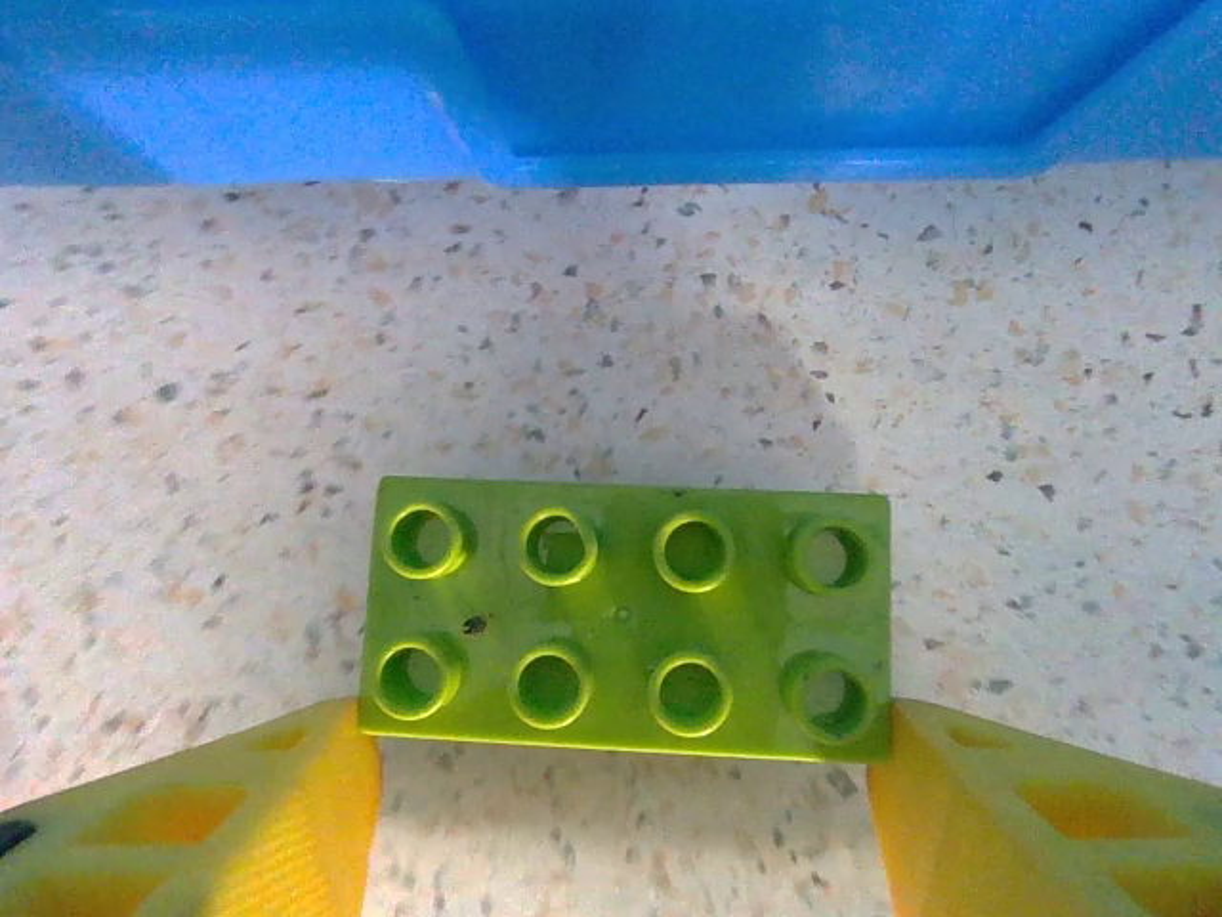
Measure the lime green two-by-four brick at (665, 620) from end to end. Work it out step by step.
Physical size ≈ 6.1 cm
Endpoints: (369, 608), (888, 629)
Size in the image = √((888 - 369)² + (629 - 608)²) = 519 px
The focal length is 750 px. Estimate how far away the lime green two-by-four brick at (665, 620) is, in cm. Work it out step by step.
Distance = focal length · physical size / size in the image = 750 · 6.1 / 519 = 8.8 cm
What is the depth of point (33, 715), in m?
0.114
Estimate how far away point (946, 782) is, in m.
0.073
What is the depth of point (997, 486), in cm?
11.7
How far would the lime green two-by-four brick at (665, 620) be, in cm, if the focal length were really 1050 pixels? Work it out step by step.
Distance = focal length · physical size / size in the image = 1050 · 6.1 / 519 = 12.3 cm
